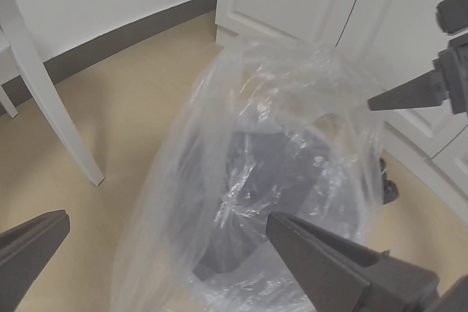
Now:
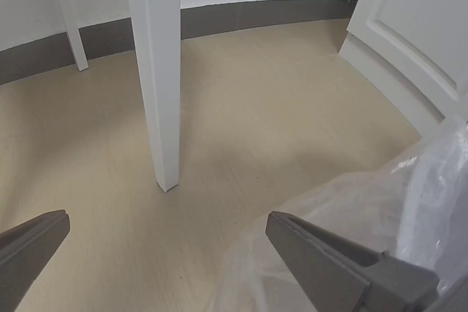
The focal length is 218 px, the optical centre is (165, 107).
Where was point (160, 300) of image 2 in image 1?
[116, 255]
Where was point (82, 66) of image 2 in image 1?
[13, 114]
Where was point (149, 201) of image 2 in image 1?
[89, 195]
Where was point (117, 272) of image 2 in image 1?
[83, 248]
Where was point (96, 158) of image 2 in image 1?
[45, 179]
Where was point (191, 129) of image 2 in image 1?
[106, 137]
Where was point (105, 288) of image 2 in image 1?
[79, 261]
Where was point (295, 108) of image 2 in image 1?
[180, 98]
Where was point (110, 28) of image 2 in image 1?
hidden
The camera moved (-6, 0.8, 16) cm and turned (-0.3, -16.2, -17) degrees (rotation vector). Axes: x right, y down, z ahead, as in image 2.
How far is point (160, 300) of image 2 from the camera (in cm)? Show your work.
Match in image 1: (116, 255)
Lens distortion: too large to triangulate
Depth by eye ≈ 21.7 cm
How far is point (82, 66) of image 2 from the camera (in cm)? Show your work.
Match in image 1: (13, 114)
Lens distortion: too large to triangulate
Depth by eye ≈ 52.5 cm
